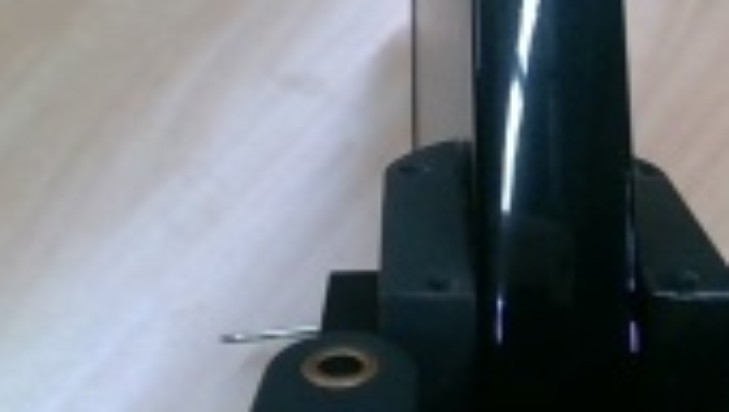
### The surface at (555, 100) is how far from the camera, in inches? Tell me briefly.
The surface at (555, 100) is at a depth of 3.3 in.

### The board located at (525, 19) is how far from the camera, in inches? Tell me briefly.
The board located at (525, 19) is at a depth of 3.4 in.

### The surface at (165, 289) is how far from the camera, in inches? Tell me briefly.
The surface at (165, 289) is at a depth of 15.3 in.

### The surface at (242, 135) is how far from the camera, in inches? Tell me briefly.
The surface at (242, 135) is at a depth of 15.9 in.

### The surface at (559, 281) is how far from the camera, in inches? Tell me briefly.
The surface at (559, 281) is at a depth of 3.2 in.

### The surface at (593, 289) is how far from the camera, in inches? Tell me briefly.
The surface at (593, 289) is at a depth of 3.2 in.

